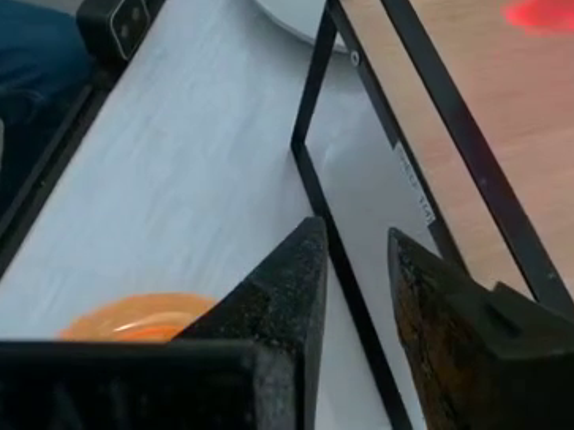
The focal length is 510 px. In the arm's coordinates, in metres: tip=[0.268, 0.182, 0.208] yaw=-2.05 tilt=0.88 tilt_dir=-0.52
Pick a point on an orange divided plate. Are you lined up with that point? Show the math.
Orange divided plate: pixel (147, 318)
Going straight down, the gripper lands at: (298, 364)
Error right in the picture ≈ -0.087 m
Error up in the picture ≈ 0.022 m
Picture right, in the arm's axes = (cos(yaw), sin(yaw)) = (cos(-2.05), sin(-2.05)) = (-0.461, -0.887)
Picture up, in the arm's axes = (-sin(yaw), cos(yaw)) = (0.887, -0.461)
Move = error right × picture right + error up × picture up = -0.087 × (-0.461, -0.887) + 0.022 × (0.887, -0.461) = (0.060, 0.067) m
Target = tip + move = (0.268, 0.182) + (0.060, 0.067) = (0.328, 0.249) m
Distance to move = √(0.060² + 0.067²) = 0.090 m
Lined up (within 0.02 m)? 0.090 ≥ 0.02, so no
